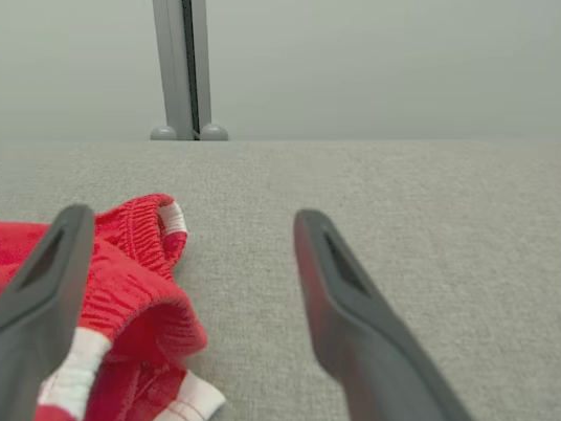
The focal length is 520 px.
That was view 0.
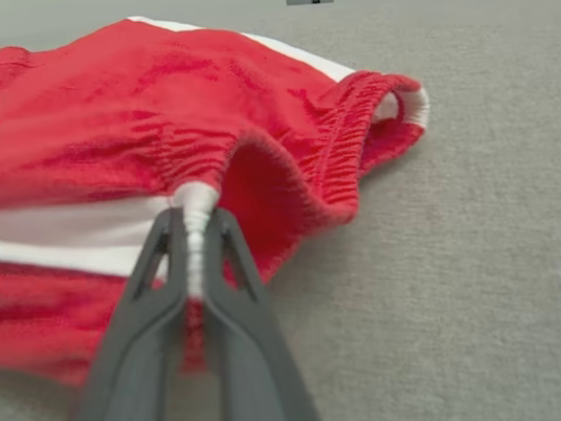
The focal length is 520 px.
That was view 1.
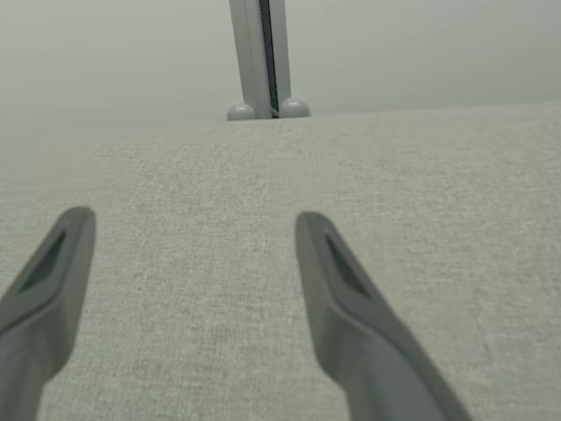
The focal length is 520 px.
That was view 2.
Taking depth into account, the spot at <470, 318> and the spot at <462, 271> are 27 mm apart.
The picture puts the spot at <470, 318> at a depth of 219 mm.
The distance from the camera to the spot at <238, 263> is 252 mm.
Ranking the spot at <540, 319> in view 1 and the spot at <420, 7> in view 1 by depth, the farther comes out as the spot at <420, 7> in view 1.
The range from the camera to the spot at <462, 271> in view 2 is 240 mm.
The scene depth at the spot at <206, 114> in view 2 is 695 mm.
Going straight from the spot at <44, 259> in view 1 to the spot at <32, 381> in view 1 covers 69 mm.
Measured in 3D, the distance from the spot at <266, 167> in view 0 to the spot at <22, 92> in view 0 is 469 mm.
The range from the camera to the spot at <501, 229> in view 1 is 204 mm.
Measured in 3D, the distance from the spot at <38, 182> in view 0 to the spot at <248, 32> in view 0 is 379 mm.
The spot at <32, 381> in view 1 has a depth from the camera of 171 mm.
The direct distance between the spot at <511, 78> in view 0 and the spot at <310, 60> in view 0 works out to 242 mm.
